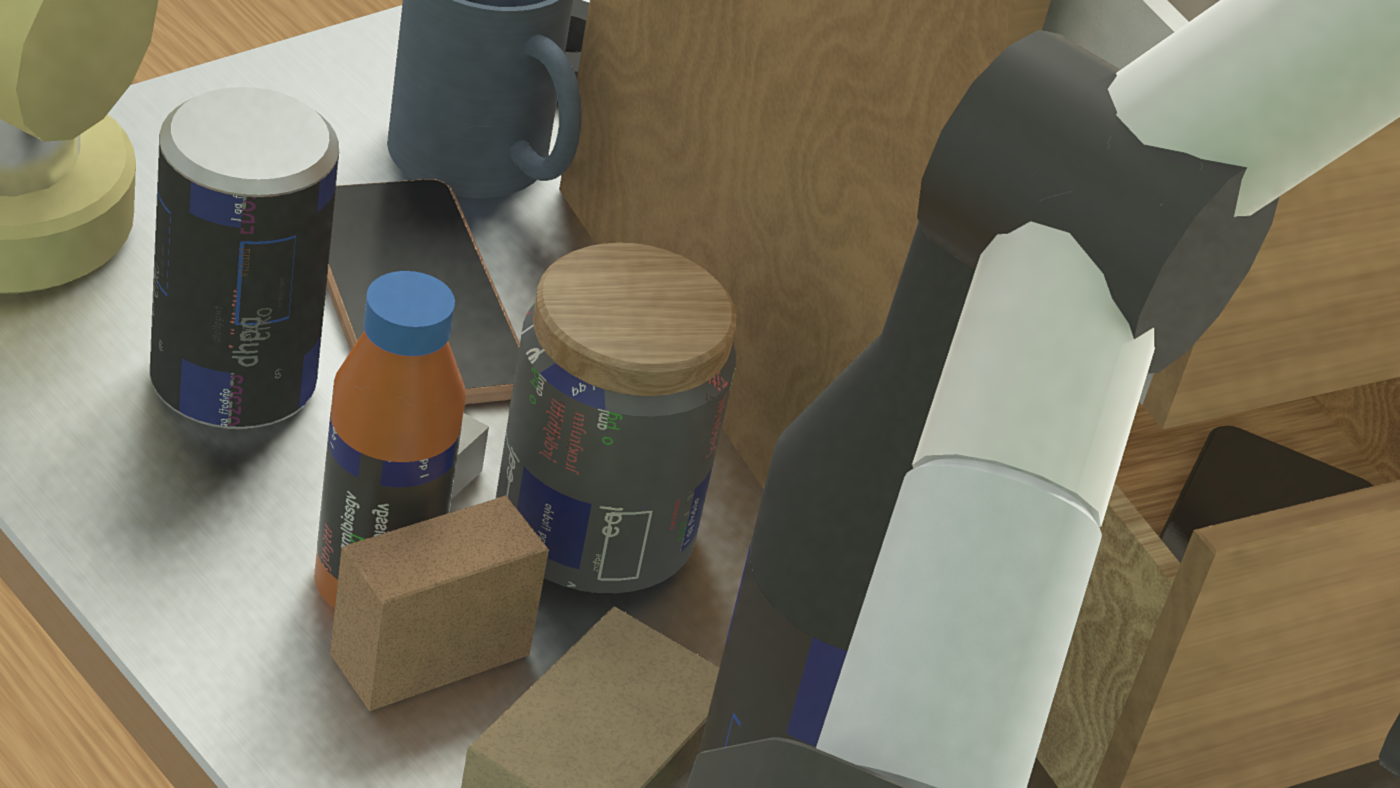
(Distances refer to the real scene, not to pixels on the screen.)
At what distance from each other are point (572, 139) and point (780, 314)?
15.6 centimetres

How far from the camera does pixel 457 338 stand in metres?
1.08

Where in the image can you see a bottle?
[391,421]

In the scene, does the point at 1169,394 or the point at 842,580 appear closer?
the point at 842,580

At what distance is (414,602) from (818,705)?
17.3 cm

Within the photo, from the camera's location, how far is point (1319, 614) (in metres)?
0.89

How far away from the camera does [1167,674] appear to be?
0.87 m

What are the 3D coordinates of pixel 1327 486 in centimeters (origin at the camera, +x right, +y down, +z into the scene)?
(25.7, 3.8, 107.7)

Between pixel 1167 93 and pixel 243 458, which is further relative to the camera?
pixel 243 458

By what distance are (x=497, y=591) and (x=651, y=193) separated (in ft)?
0.78

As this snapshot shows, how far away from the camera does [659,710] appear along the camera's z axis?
925 mm

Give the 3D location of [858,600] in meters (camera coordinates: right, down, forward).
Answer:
(0.046, 0.060, 0.769)

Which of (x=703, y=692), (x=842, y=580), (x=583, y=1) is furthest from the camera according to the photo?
(x=583, y=1)

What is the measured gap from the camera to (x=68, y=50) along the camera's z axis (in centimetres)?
101.4

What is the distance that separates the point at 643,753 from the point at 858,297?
0.18m

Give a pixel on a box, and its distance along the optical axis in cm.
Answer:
(437,601), 91.4 cm

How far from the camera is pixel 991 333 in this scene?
1.791ft

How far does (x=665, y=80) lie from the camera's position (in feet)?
3.51

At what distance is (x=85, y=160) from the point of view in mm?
1088
